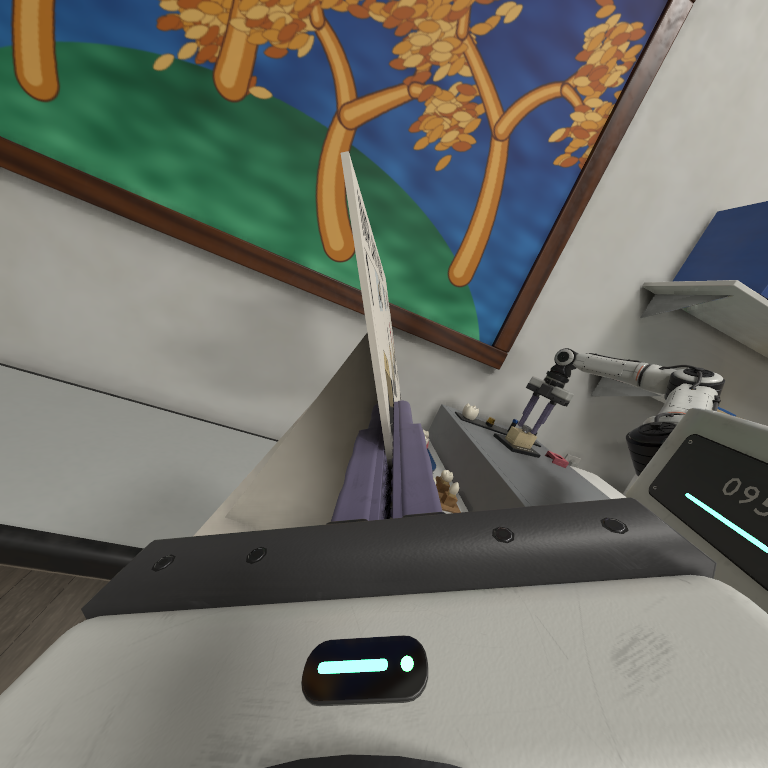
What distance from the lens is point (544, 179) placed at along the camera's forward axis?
95.1cm

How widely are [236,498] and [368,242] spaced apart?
10.07 inches

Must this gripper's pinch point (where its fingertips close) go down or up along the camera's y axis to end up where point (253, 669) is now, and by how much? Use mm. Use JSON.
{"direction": "down", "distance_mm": 21}

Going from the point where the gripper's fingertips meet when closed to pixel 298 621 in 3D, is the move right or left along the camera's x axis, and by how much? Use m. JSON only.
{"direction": "left", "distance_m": 0.022}

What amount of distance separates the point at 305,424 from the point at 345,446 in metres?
0.04

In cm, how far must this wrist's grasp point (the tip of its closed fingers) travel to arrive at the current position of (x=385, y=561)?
14.6

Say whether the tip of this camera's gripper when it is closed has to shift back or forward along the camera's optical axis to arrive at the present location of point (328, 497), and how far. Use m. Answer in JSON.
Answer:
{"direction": "forward", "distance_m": 0.030}

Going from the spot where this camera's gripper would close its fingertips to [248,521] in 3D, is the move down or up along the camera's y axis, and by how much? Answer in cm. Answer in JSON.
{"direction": "down", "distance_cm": 9.6}

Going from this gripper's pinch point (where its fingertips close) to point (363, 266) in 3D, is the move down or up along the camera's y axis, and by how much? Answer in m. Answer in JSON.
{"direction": "up", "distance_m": 0.071}

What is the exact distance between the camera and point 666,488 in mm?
357

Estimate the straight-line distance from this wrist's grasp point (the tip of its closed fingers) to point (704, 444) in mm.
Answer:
400

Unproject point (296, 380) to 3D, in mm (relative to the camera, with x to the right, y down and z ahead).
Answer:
(-336, -13, 1084)

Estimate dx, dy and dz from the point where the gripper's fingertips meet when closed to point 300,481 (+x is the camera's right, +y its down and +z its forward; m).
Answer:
(-0.076, 0.057, 0.027)

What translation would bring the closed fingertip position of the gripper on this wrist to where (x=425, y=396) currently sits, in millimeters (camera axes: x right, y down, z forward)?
(166, 28, 965)

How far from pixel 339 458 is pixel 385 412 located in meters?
0.12

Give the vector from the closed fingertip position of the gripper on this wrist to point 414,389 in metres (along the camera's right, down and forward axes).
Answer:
(0.118, -0.002, 0.949)

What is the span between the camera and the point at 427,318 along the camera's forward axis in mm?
1052

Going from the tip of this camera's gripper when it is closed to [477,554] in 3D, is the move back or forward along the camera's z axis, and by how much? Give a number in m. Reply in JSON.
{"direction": "back", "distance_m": 0.147}

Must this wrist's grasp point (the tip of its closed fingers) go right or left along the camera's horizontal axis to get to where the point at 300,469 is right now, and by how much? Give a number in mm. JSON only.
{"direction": "left", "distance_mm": 75}

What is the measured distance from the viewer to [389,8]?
77.0cm
